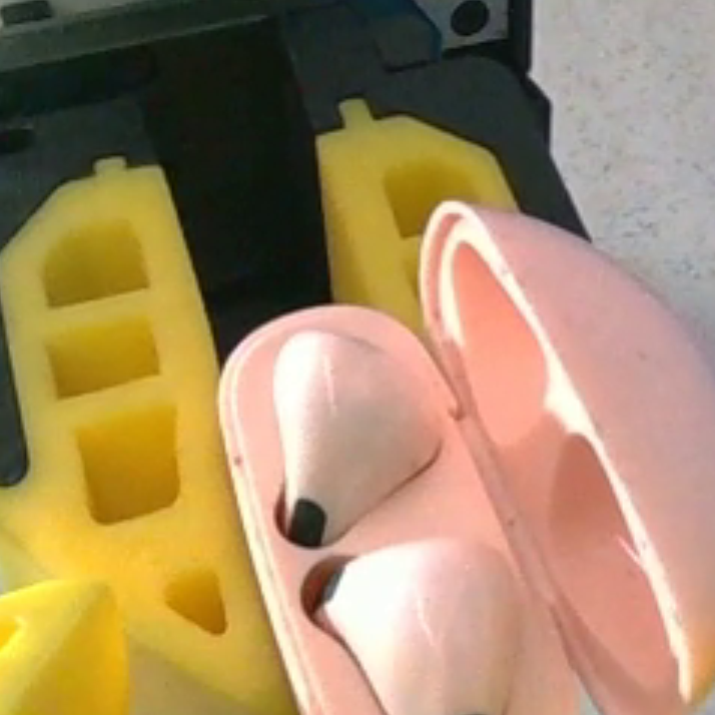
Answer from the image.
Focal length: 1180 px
Should a claim that the charging case at (x=593, y=461) takes up more space than the whitish earbud at (x=352, y=407) be corrected? no
In the sentence 'the whitish earbud at (x=352, y=407) is ___ than the charging case at (x=593, y=461)', which word makes the sentence true, smaller or bigger? smaller
